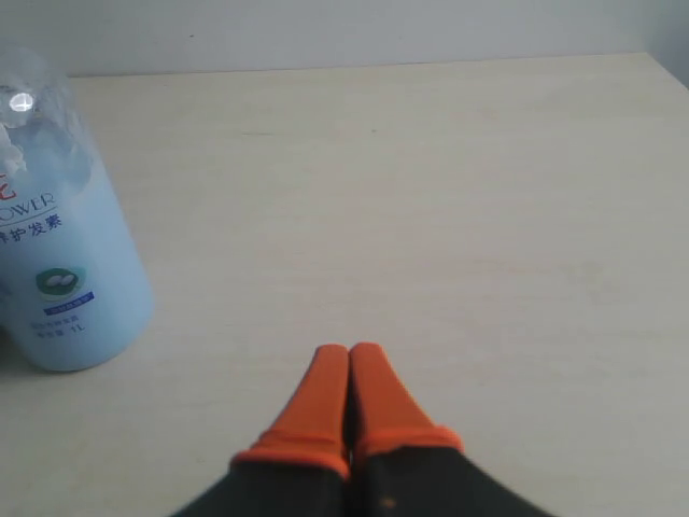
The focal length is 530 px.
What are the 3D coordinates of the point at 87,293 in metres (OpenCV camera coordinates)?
(-0.143, 0.031, 0.299)

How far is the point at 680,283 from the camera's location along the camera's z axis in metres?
0.387

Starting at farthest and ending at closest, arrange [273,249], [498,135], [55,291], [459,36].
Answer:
[459,36], [498,135], [273,249], [55,291]

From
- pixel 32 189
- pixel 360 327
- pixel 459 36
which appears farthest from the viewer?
pixel 459 36

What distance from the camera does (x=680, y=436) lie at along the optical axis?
303 mm

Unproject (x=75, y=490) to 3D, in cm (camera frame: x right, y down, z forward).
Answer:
(-14.1, 13.3, 28.2)

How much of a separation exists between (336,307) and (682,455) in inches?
8.59

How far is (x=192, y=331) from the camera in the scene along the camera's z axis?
35.7cm

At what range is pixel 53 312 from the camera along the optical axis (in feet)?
0.965

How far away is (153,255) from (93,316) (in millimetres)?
104

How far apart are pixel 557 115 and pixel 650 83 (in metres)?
0.143

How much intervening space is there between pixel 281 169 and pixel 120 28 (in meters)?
0.269

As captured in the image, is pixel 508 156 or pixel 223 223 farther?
pixel 508 156

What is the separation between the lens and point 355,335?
354 millimetres

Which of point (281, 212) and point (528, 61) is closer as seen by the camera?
point (281, 212)

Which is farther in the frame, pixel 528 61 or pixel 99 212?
pixel 528 61

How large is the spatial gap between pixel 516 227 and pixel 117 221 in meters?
0.296

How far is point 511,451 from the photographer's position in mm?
296

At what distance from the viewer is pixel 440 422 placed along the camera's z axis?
309mm

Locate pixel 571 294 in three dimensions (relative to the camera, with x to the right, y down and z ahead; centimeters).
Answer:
(16.2, 4.0, 37.9)

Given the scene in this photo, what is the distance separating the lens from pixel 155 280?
391mm

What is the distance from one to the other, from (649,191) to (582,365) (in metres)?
0.210

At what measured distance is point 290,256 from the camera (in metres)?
0.408
